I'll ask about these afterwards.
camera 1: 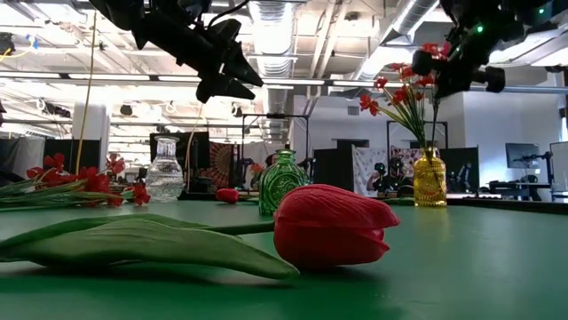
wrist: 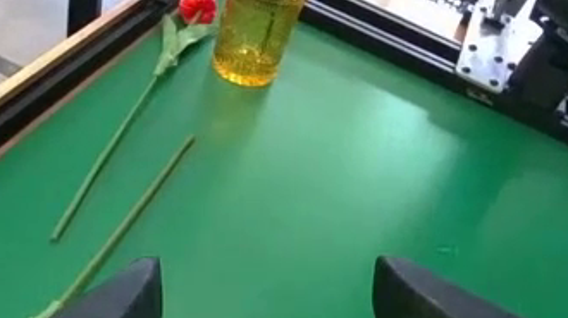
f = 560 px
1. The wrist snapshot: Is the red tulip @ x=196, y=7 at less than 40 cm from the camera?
no
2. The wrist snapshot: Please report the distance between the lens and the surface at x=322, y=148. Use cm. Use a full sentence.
Seen from the camera, the surface at x=322, y=148 lies at a depth of 47.6 cm.
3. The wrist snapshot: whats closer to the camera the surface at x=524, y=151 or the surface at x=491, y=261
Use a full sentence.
From the camera's viewpoint, the closer of the surface at x=524, y=151 and the surface at x=491, y=261 is the surface at x=491, y=261.
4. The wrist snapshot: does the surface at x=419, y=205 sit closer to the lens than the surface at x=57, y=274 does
no
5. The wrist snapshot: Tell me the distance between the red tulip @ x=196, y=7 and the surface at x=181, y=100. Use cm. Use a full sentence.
Taking depth into account, the red tulip @ x=196, y=7 and the surface at x=181, y=100 are 11.2 cm apart.
